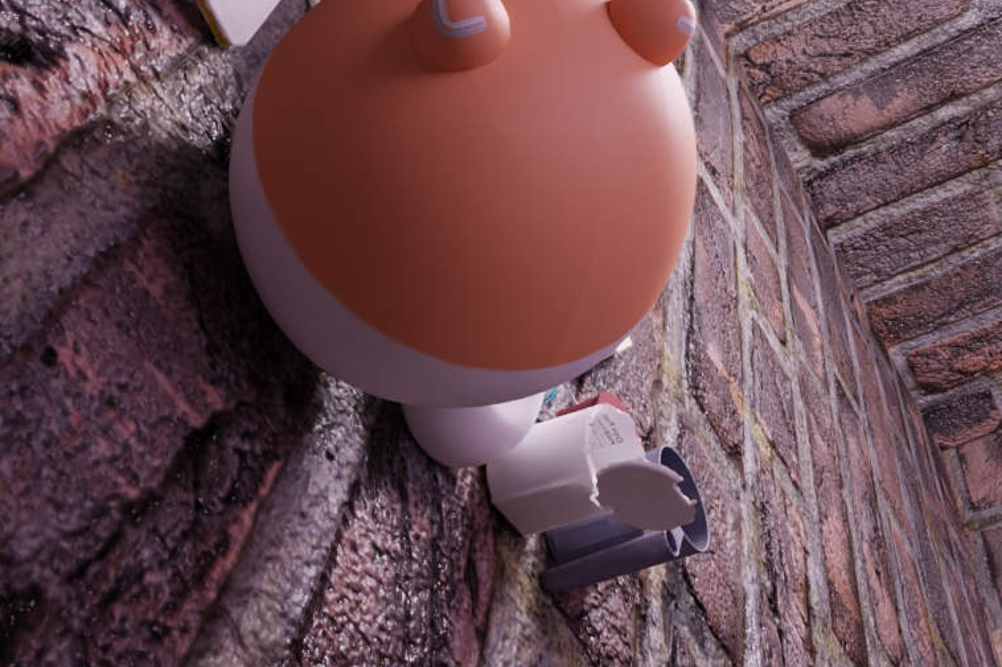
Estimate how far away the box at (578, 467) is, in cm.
84.4
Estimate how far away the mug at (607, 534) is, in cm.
91.2
